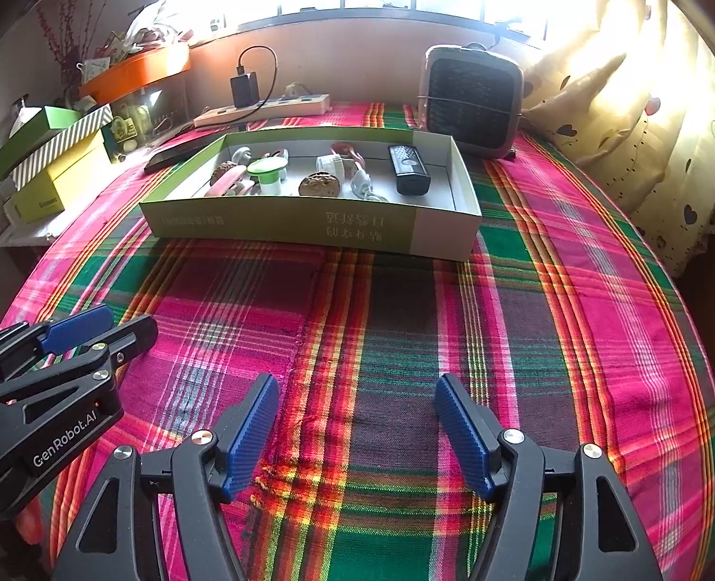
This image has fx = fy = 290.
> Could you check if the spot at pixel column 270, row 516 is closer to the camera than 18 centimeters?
Yes
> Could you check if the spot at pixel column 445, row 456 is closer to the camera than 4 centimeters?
No
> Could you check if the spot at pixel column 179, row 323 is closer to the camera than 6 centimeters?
No
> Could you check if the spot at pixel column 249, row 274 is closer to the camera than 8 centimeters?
No
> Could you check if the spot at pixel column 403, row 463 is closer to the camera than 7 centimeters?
No
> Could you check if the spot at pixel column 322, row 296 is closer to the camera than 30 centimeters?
Yes
